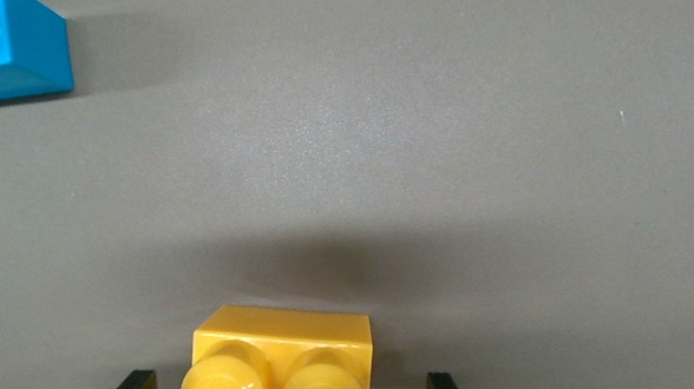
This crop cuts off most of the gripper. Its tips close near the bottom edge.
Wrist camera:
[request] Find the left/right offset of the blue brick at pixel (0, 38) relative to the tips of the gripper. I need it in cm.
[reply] left: 9.9 cm
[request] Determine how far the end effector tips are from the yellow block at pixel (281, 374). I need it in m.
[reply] 0.006 m
